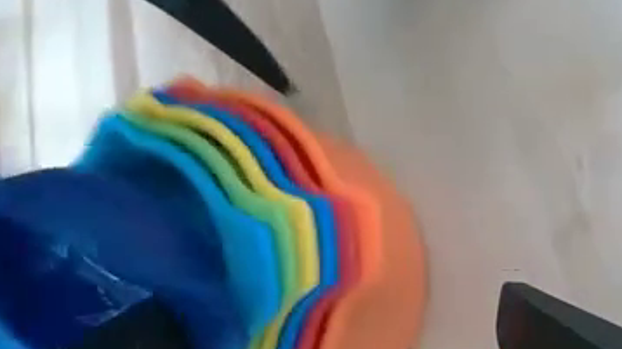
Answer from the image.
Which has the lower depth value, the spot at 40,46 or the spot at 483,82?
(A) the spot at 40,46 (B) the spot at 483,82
B
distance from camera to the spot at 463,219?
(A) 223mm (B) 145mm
B
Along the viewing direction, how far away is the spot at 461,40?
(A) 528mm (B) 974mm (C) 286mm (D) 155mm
D
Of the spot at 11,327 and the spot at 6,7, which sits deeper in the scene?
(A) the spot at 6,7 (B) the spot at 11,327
A
